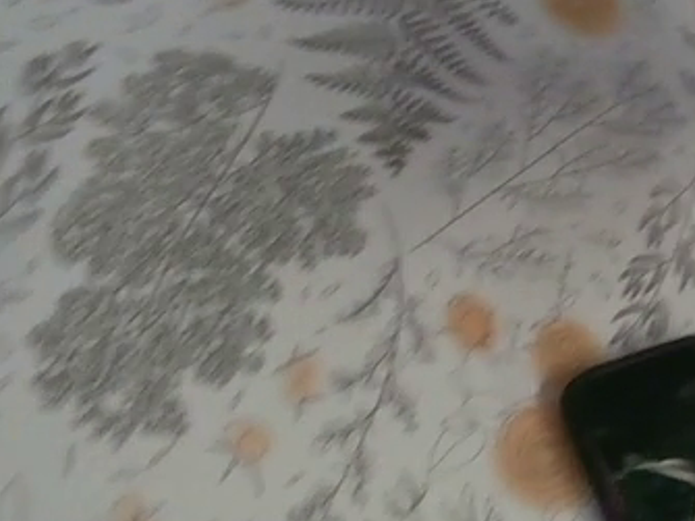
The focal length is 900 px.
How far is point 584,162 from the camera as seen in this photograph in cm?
37.2

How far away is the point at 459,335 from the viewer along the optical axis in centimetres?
32.7

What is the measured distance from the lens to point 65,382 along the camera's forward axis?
293 mm

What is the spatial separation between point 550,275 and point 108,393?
0.168m

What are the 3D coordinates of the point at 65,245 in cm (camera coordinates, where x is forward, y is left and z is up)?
(31.3, 9.4, 0.4)

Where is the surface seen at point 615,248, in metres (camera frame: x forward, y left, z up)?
(0.357, -0.109, 0.005)

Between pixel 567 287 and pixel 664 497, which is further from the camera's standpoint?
pixel 567 287

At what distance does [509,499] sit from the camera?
1.001 feet

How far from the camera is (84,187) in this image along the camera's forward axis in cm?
32.3

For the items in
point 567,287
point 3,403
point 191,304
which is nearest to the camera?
point 3,403

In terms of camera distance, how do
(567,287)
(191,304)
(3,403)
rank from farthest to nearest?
1. (567,287)
2. (191,304)
3. (3,403)

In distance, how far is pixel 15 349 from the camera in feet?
0.967

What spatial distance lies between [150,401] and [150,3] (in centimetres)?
16.0

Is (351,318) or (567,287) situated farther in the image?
(567,287)

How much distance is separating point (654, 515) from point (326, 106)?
0.196 metres

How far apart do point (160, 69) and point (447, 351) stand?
0.495ft

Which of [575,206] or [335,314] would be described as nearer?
[335,314]

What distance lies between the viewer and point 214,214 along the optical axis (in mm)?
328

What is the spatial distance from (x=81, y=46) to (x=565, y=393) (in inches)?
8.62

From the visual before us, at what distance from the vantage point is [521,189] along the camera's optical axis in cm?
36.0

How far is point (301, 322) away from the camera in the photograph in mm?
318

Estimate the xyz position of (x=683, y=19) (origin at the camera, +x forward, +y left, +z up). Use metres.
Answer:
(0.420, -0.161, 0.115)

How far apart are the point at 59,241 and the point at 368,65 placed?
14.0cm
